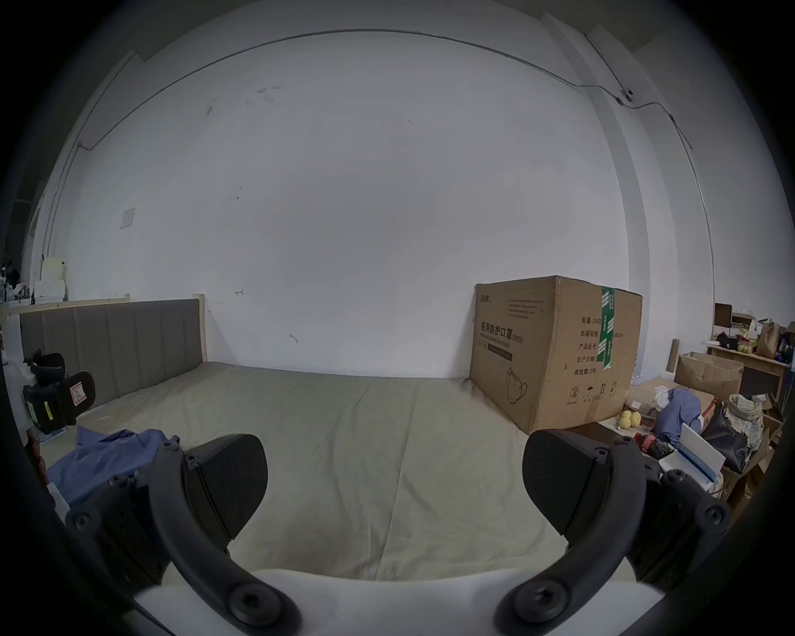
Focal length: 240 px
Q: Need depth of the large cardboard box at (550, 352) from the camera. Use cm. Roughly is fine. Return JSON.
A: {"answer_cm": 59}
